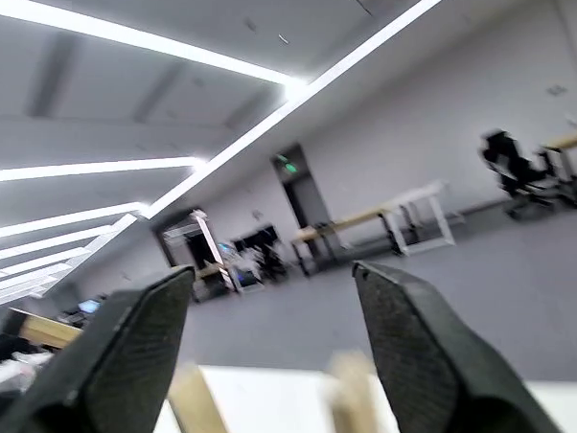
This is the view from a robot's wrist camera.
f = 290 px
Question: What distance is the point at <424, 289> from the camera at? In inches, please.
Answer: Roughly 2.7 in.

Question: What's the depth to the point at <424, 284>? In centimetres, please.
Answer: 7.2 cm from the camera.

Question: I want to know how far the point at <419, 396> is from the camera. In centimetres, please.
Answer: Estimated at 5.9 cm.

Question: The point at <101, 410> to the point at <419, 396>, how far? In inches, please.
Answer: 2.5 in or so.

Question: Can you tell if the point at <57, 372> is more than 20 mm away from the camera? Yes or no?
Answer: Yes

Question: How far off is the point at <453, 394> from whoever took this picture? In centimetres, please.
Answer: Its depth is about 4.7 cm.

